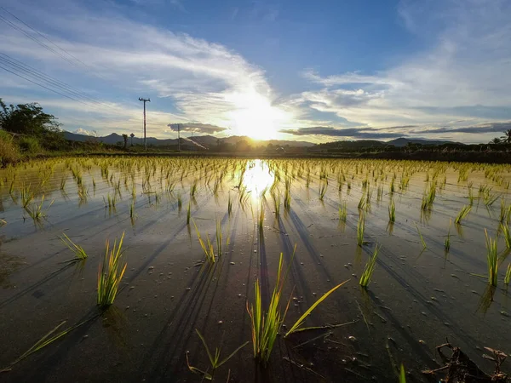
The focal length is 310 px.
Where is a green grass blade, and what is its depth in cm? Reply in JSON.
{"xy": [312, 308], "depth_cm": 68.9}
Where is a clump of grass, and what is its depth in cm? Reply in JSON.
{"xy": [274, 315], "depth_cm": 59.3}
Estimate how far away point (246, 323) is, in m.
0.699
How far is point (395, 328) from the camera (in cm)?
68.2
